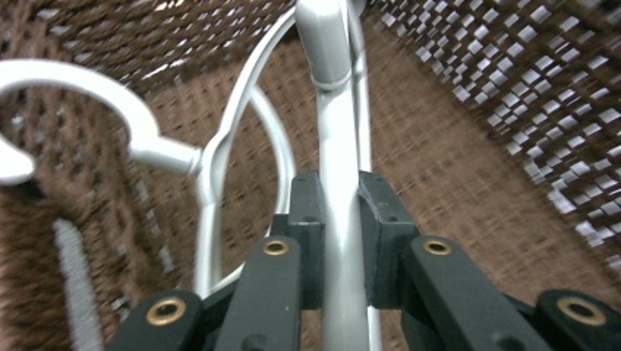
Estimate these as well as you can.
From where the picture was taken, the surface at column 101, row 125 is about 21 cm away.
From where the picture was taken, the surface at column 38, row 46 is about 17 cm away.
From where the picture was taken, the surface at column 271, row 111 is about 24 cm away.
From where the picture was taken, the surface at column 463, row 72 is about 24 cm away.
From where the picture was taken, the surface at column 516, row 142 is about 22 cm away.
